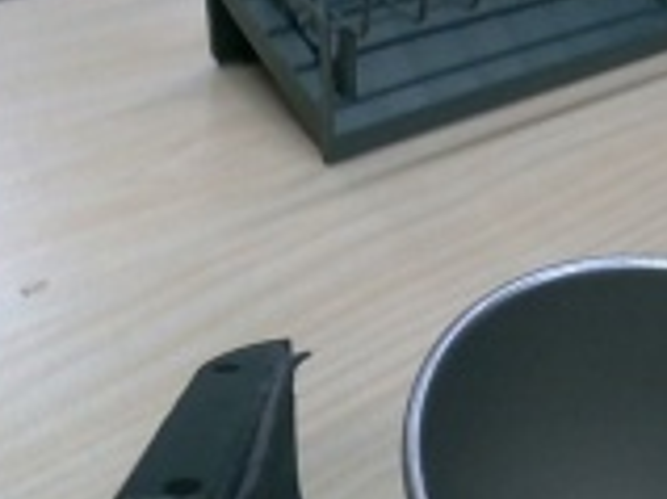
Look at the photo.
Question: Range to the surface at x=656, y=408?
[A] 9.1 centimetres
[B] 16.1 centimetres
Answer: [B]

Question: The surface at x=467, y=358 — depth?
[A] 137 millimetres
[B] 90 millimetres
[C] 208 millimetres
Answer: [A]

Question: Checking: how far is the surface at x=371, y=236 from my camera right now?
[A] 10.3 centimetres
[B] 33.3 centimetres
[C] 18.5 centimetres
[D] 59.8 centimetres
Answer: [B]

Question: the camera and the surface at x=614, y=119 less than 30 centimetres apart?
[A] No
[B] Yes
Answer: [A]

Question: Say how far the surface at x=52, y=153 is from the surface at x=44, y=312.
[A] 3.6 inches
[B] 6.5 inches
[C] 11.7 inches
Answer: [A]

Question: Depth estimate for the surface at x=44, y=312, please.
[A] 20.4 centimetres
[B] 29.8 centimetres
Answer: [B]

